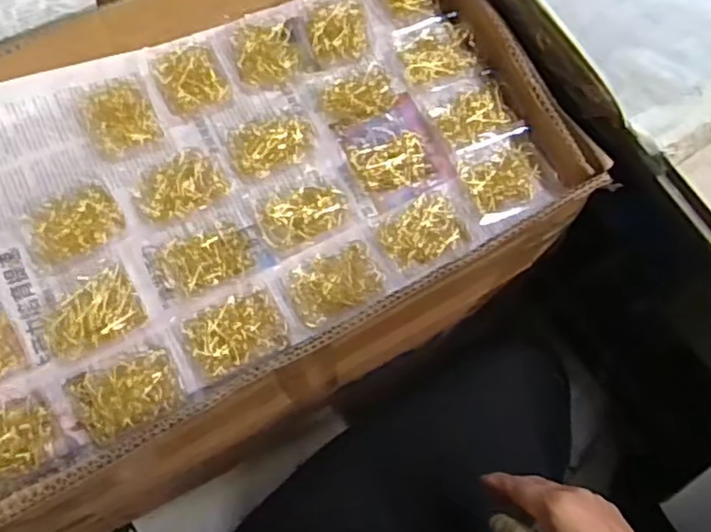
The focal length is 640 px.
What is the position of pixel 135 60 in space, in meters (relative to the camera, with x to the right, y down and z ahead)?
(-0.189, -0.177, 0.570)

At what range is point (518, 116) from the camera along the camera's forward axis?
54.1 cm

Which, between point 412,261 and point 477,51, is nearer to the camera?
point 412,261

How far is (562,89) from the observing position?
517 millimetres

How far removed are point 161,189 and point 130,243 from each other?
0.165 feet

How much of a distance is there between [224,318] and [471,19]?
33.7 cm

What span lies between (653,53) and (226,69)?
0.350 m

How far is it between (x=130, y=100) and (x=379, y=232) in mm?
232

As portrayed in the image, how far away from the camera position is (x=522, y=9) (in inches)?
20.55

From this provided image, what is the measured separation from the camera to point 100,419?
0.440 meters

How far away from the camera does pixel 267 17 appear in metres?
0.587

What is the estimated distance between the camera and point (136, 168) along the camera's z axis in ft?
1.701

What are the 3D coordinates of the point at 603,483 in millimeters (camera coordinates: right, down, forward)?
(439, 386, 1099)

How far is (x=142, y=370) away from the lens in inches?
17.70

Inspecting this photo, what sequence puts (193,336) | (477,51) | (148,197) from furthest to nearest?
1. (477,51)
2. (148,197)
3. (193,336)

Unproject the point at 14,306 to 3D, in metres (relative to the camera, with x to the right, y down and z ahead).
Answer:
(-0.250, 0.030, 0.479)

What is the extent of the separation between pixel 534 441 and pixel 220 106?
41.0 centimetres

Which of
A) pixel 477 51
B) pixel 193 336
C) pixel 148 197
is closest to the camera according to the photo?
pixel 193 336

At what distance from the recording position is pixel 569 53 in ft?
1.651

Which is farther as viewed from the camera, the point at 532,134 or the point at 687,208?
the point at 532,134

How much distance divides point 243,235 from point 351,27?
8.54 inches

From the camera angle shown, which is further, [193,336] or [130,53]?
[130,53]

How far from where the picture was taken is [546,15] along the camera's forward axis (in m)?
0.509
